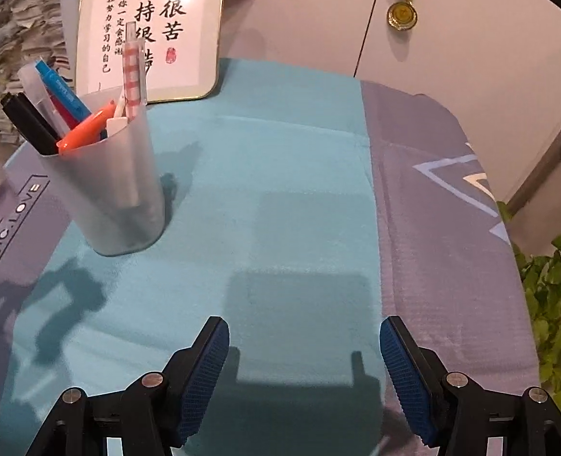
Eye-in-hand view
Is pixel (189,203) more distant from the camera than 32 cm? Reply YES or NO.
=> NO
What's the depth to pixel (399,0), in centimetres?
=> Around 41 cm.
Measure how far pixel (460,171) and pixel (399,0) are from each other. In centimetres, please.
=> I get 40 cm.
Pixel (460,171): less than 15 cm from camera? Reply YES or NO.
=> NO
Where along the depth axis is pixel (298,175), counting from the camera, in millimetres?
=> Roughly 257 mm from the viewpoint.
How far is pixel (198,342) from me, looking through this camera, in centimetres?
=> 10 cm from the camera.
